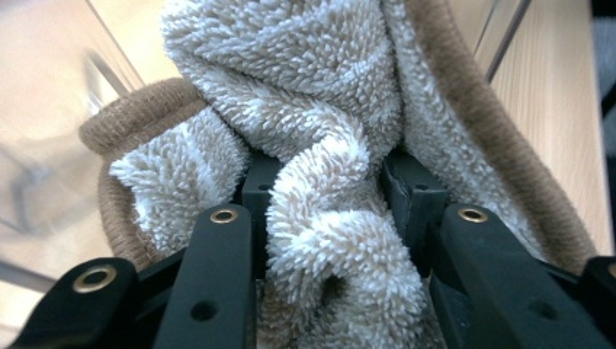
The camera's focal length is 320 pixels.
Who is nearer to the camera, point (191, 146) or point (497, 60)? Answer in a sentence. Point (191, 146) and point (497, 60) differ in depth, and the closer of them is point (191, 146).
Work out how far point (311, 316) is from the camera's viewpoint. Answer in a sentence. The camera is separated from point (311, 316) by 0.076 m.
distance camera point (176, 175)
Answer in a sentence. Point (176, 175) sits 0.078 m from the camera.
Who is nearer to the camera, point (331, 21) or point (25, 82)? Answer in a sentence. Between point (25, 82) and point (331, 21), the nearer to the camera turns out to be point (331, 21).
